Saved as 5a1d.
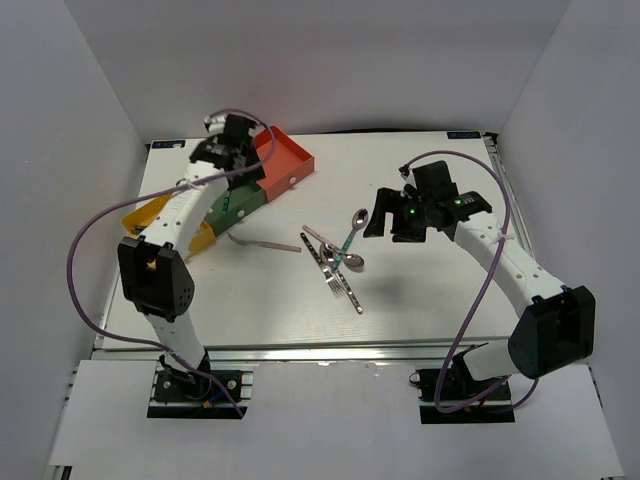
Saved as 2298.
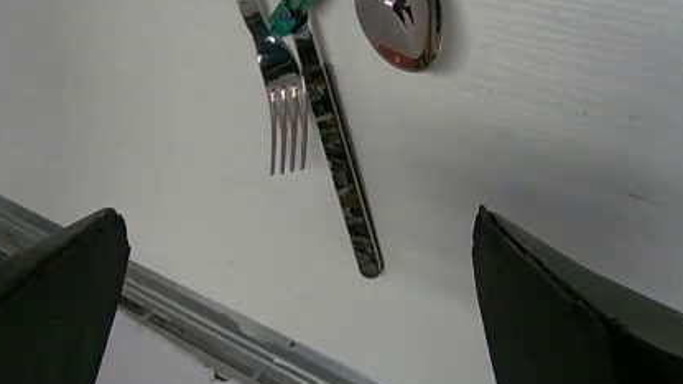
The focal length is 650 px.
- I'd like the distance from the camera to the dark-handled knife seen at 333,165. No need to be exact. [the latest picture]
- 327 mm from the camera.
